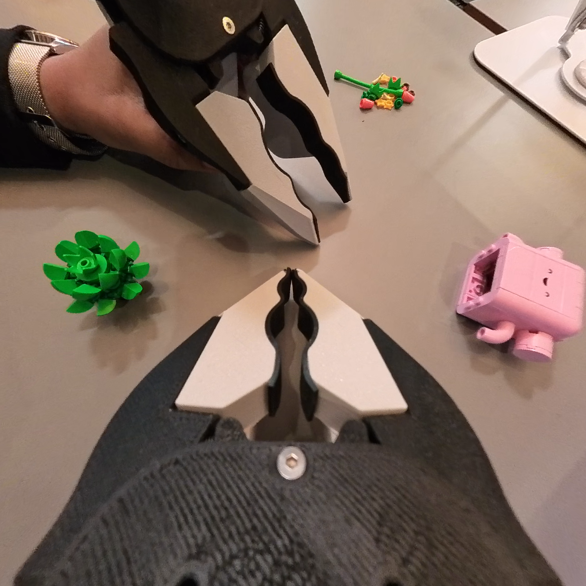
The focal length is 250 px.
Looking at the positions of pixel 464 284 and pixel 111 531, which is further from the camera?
pixel 464 284

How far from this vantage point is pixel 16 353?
14.5 cm

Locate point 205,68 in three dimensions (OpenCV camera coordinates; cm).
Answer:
(-4.0, -10.4, 11.3)

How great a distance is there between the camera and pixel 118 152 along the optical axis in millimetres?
203

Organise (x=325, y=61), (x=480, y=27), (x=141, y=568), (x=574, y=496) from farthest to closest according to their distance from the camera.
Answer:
(x=480, y=27) > (x=325, y=61) > (x=574, y=496) > (x=141, y=568)

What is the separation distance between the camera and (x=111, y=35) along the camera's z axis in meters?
0.09

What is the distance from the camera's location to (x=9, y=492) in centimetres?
12.2

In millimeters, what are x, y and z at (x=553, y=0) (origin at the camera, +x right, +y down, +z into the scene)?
(333, -374, 314)

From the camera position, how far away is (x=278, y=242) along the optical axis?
0.584 ft

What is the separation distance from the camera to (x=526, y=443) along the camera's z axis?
0.459ft

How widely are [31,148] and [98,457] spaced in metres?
0.24

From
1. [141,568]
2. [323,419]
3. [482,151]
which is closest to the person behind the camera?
[141,568]

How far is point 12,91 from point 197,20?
0.479ft

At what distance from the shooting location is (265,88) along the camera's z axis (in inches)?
5.45

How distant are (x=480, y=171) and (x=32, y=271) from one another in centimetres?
34.6

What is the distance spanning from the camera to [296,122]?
154 millimetres

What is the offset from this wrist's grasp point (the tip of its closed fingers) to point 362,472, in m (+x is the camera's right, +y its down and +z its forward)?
(0.014, 0.050, -0.104)

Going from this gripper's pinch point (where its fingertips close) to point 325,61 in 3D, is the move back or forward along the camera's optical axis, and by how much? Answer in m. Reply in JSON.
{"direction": "forward", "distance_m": 0.100}

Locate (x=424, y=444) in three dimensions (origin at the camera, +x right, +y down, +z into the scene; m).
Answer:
(0.030, 0.035, 0.056)

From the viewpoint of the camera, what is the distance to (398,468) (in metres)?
0.05

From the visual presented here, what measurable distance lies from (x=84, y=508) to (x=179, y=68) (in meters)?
0.15

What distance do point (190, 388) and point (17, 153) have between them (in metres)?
0.24

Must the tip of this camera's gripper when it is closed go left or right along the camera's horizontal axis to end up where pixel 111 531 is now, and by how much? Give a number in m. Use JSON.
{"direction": "left", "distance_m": 0.030}

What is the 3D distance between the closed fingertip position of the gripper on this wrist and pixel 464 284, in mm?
121

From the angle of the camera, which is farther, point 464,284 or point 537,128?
point 537,128

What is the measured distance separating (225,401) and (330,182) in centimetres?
16.3

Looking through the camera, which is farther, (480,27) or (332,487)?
(480,27)
